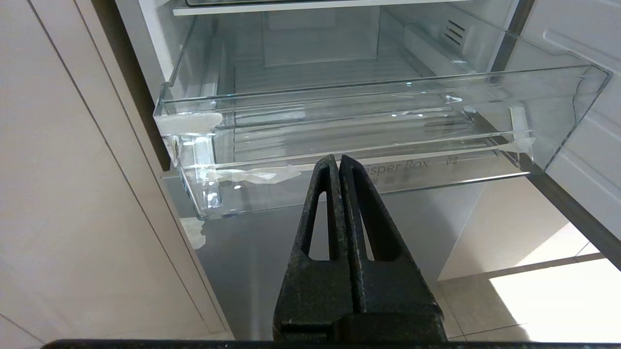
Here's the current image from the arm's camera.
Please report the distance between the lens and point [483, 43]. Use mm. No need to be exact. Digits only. 472
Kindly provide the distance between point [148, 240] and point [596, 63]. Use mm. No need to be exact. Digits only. 839
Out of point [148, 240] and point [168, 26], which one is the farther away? point [148, 240]
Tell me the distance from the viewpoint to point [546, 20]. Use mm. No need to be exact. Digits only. 361
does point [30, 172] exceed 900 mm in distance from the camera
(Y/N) N
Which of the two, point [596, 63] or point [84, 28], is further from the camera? point [84, 28]
